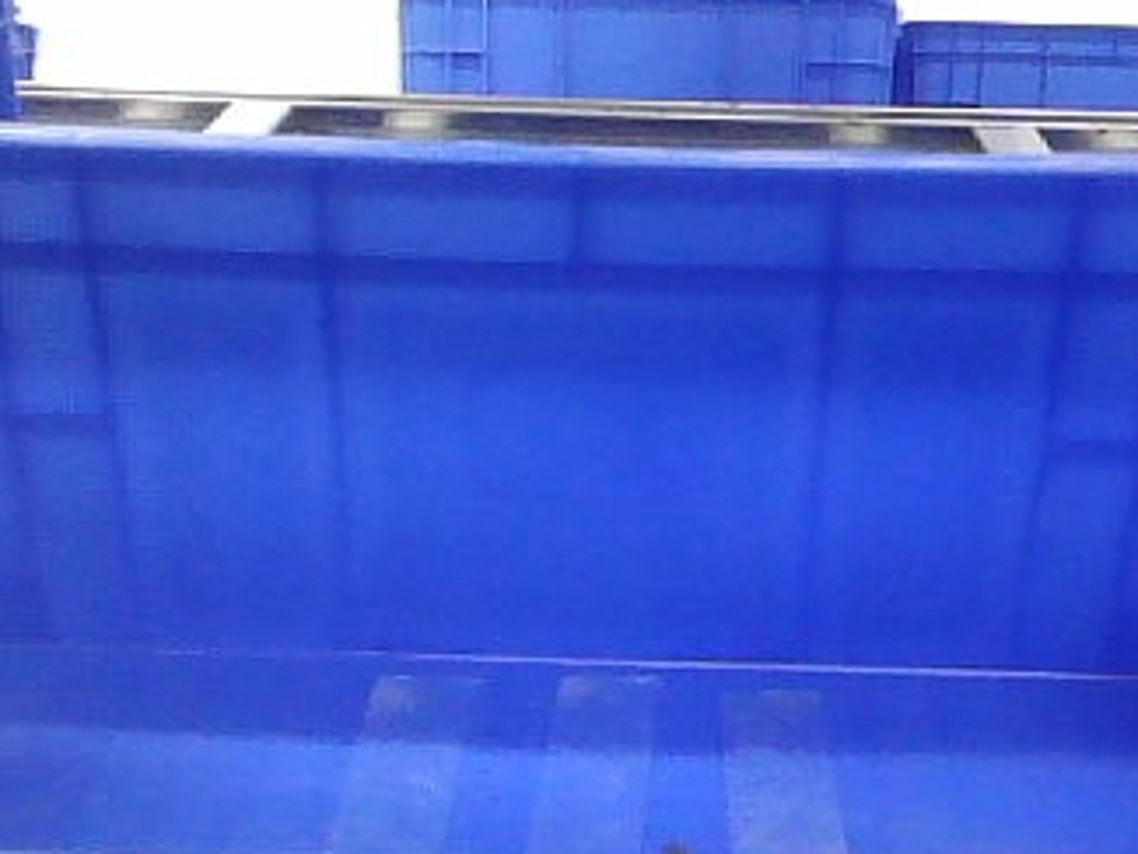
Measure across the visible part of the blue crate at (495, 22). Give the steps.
True span: about 37.8 cm
Edges: (406, 21), (896, 36)
Span in pixels = sqrt((896 - 406)^2 + (36 - 21)^2) = 490 px
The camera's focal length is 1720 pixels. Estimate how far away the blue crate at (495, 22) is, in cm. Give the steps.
Depth = focal length * true span / span in pixels = 1720 * 37.8 / 490 = 132.7 cm
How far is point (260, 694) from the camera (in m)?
0.511
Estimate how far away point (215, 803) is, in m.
0.467
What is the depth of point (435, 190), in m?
0.460
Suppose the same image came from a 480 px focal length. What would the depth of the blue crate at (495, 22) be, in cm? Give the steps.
Depth = focal length * true span / span in pixels = 480 * 37.8 / 490 = 37.0 cm
